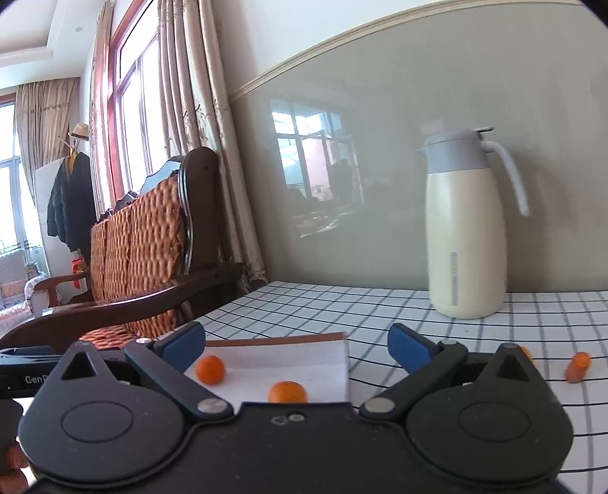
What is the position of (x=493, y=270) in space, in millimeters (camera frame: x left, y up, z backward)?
(-280, -17, -336)

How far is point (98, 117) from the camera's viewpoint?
1531 millimetres

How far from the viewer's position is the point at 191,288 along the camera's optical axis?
635mm

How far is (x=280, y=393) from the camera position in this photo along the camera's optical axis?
0.254 m

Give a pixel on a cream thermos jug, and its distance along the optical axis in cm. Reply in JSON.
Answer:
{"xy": [466, 236], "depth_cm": 33.8}

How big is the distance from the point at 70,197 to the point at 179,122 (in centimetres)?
173.8

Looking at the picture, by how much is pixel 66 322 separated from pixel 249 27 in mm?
918

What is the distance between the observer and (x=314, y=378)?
31.6 centimetres

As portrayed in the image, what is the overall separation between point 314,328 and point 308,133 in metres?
0.437

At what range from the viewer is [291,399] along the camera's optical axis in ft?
0.813

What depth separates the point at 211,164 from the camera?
736mm

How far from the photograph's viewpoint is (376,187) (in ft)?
1.817

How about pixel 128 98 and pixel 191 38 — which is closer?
pixel 191 38

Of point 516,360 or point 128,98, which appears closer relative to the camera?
point 516,360

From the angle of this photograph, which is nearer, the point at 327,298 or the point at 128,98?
the point at 327,298

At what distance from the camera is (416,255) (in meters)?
0.532

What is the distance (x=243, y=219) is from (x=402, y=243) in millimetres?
432

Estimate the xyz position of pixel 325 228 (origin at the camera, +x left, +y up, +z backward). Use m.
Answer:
(-0.062, 0.072, -0.661)
